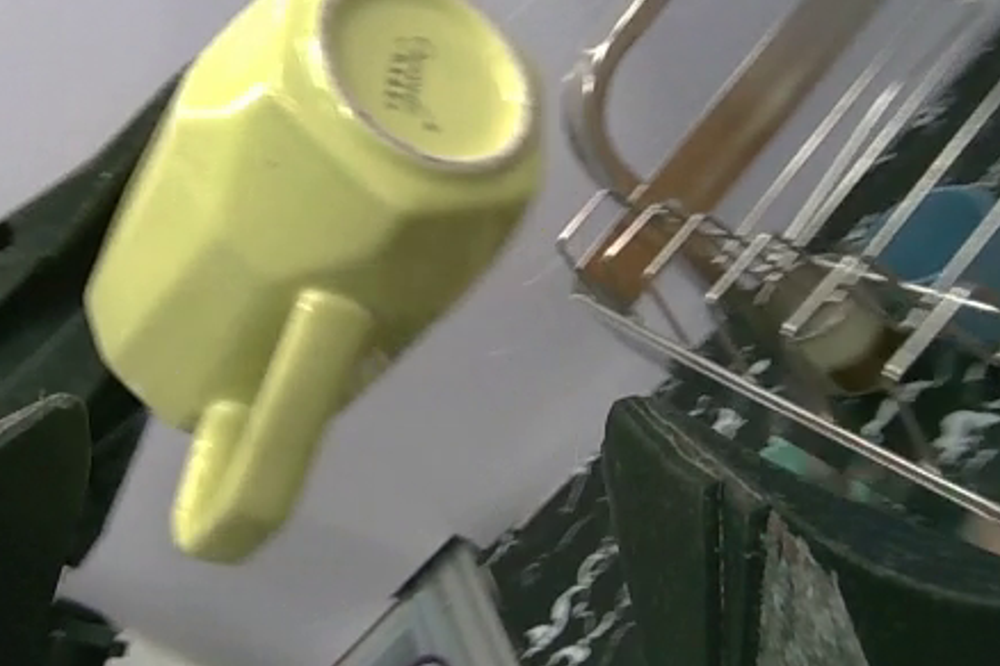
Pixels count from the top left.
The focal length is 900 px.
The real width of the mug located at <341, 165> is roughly 71 millimeters.
